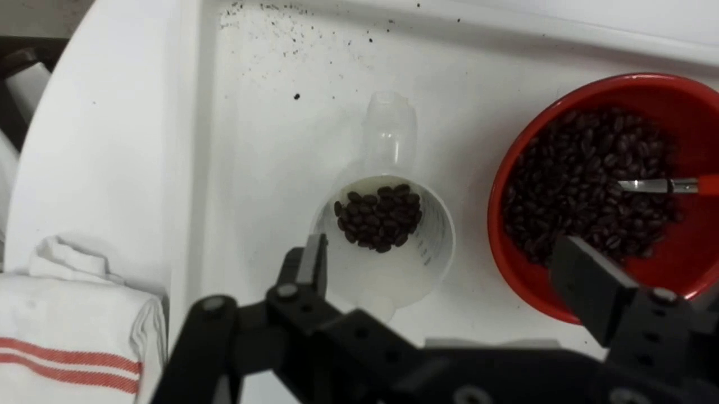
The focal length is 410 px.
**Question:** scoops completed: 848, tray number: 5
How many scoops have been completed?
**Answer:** 848 scoops have been completed.

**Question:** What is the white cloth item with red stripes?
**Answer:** A folded towel

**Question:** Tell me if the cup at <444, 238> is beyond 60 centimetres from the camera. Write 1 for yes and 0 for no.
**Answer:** 0

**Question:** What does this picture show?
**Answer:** A black gripper is over a white tray that holds a clear measuring cup and a red bowl, both with dark coffee beans in them, with a striped towel off to the side.

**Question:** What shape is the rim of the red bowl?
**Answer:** The rim of the red bowl is round.

